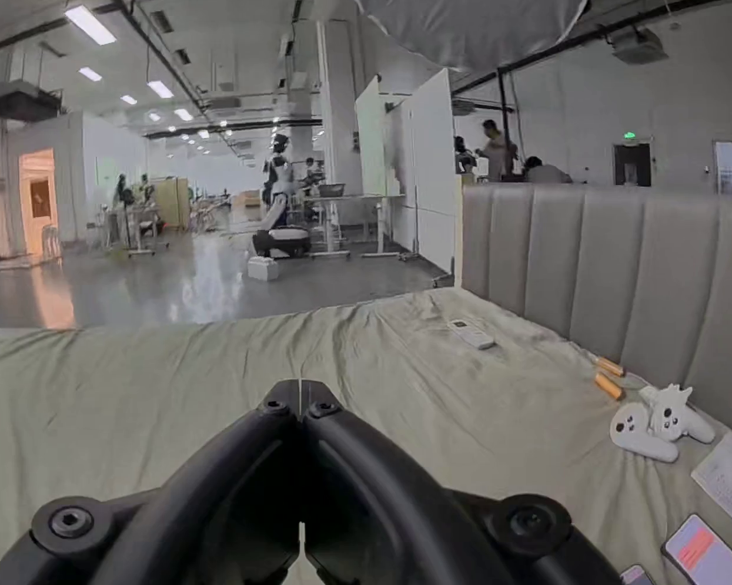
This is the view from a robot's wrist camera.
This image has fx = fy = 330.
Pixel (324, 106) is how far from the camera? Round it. 18 feet
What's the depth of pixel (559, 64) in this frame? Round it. 19 feet
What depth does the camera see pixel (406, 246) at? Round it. 13 feet
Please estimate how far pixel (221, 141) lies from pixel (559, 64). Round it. 26 feet
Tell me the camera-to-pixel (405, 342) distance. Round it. 3 feet
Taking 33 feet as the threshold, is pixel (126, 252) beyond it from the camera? no
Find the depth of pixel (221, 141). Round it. 20 feet
